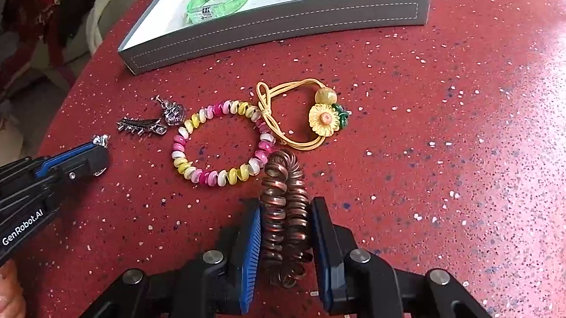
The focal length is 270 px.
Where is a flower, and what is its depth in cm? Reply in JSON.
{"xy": [323, 118], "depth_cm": 14.5}
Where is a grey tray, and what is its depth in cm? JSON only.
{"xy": [285, 6], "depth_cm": 18.3}
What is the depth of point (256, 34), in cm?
20.7
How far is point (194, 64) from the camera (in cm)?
22.7
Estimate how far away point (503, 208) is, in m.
0.103
